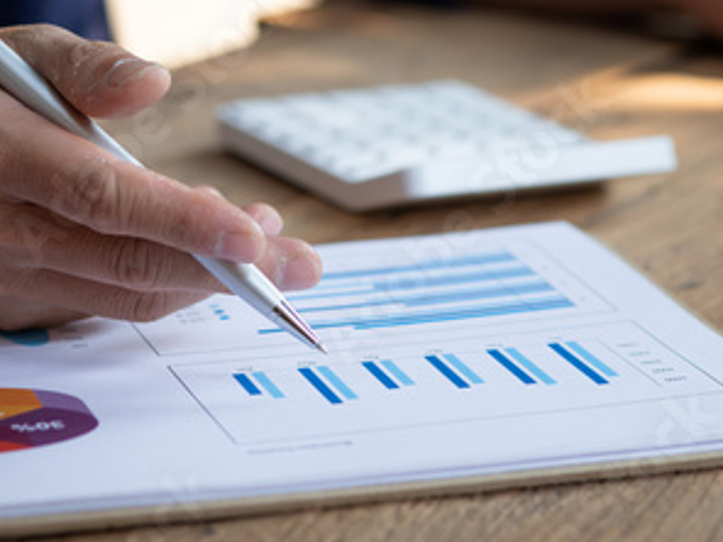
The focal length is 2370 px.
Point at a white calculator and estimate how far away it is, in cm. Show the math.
Pixel: (423, 145)
Opposite edges: (223, 135), (672, 159)
Span in pixels = sqrt((672 - 223)^2 + (159 - 135)^2) = 450 px
Real span ≈ 16.0 cm
Distance = focal length * real span / span in pixels = 2370 * 16.0 / 450 = 84.3 cm
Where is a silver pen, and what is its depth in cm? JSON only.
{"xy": [94, 133], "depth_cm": 67.1}
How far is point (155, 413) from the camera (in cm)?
62.9
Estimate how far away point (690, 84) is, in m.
0.999
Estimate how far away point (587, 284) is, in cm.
72.7
